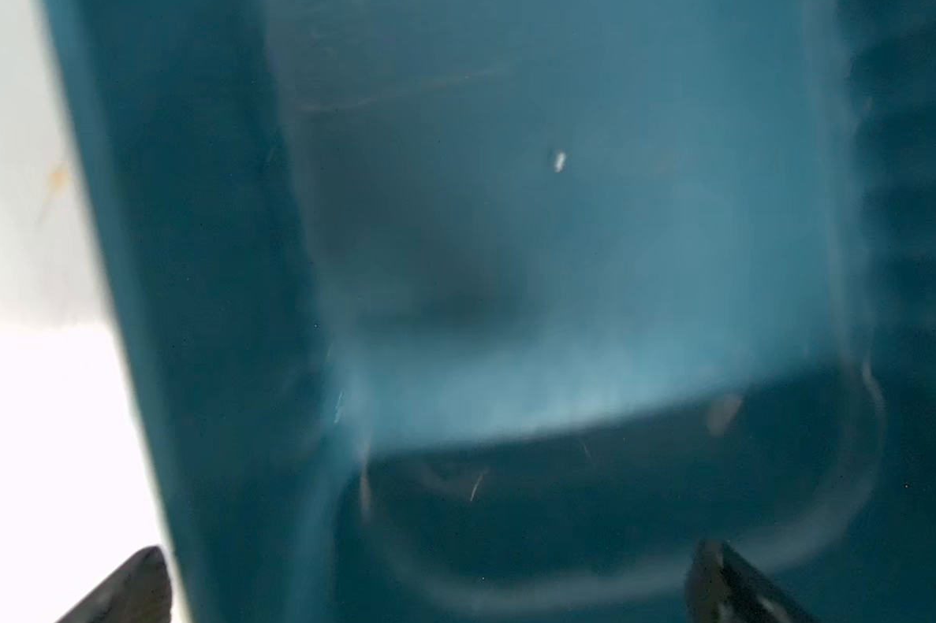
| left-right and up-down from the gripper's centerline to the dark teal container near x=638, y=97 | 6 cm to the right; 6 cm up |
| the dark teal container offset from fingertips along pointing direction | 8 cm |
